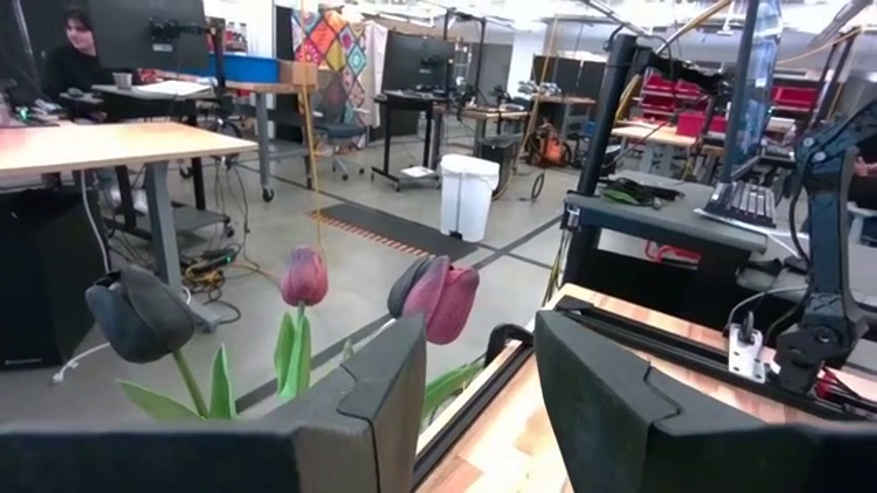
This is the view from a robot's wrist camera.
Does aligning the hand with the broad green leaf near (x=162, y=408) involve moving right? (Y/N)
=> N.
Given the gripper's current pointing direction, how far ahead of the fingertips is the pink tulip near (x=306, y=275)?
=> 19.0 centimeters.
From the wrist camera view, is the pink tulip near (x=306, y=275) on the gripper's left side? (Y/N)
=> Y.
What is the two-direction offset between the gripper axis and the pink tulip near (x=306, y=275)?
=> 10.6 centimeters to the left, then 6.8 centimeters down.
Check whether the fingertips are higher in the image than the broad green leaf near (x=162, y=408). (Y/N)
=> Y.
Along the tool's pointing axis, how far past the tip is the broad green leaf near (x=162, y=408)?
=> 7.3 centimeters.
